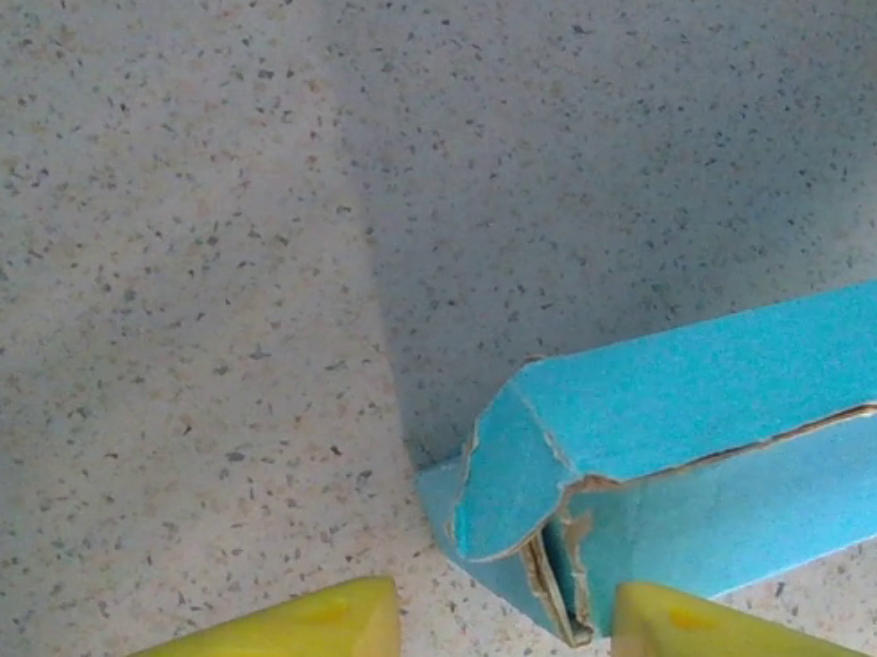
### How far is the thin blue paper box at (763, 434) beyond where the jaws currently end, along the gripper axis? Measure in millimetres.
22 millimetres.

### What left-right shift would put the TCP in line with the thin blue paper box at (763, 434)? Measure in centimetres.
3.9 centimetres right.

